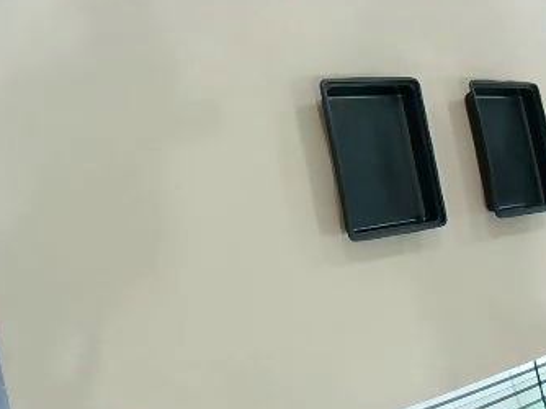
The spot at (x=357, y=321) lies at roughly 0.661 m from the camera.
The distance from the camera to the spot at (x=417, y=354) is 0.684 m.
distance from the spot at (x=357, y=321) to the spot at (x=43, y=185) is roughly 0.374 m
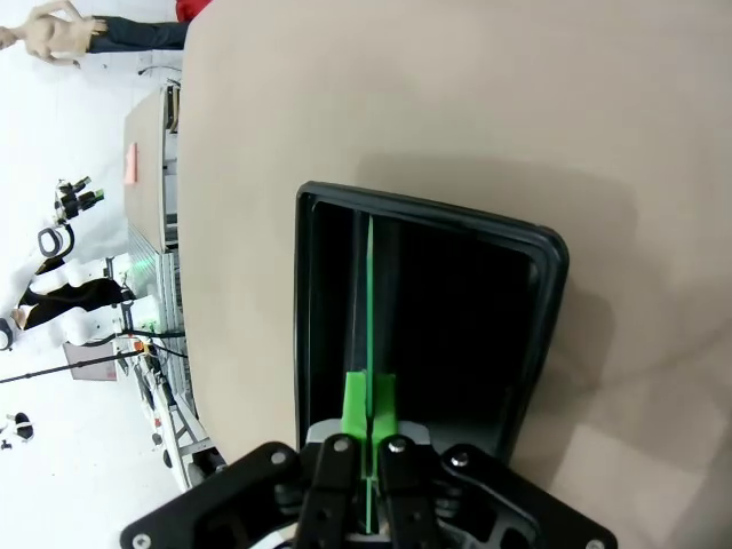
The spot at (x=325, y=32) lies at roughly 0.213 m from the camera.
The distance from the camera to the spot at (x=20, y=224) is 2.071 m.
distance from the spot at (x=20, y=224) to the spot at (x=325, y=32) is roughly 3.022 m
